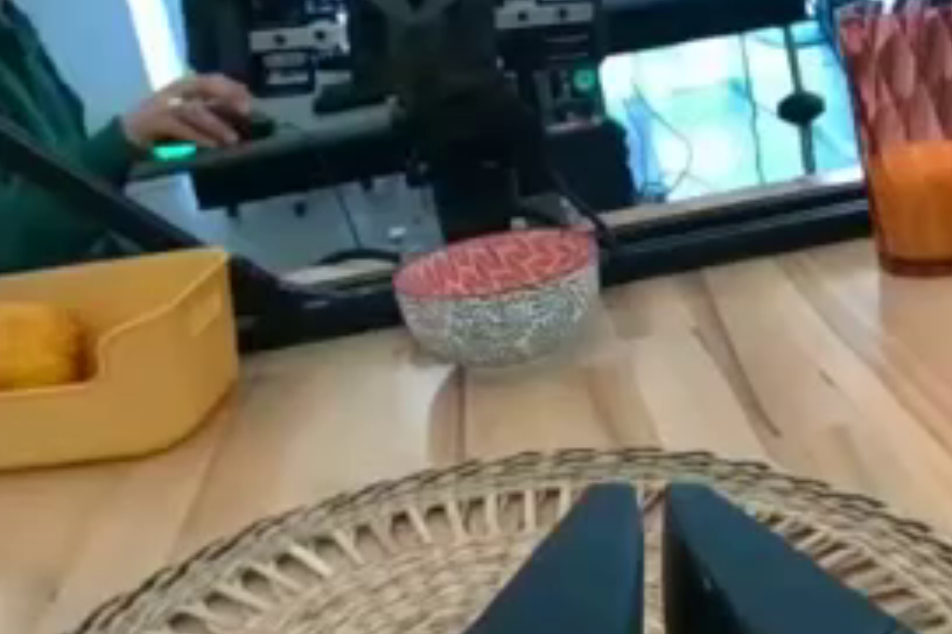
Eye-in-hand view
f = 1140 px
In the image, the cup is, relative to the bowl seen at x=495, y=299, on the right.
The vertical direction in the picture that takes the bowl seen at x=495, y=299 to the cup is up.
